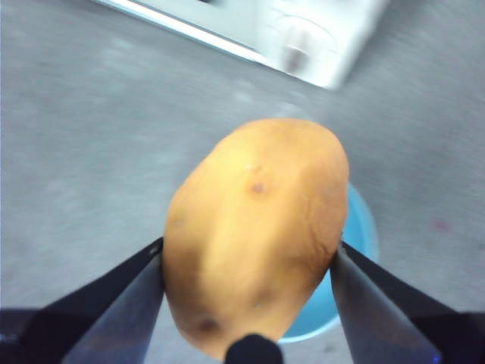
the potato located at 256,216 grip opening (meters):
0.055
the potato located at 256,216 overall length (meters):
0.083
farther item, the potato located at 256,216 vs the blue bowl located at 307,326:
blue bowl
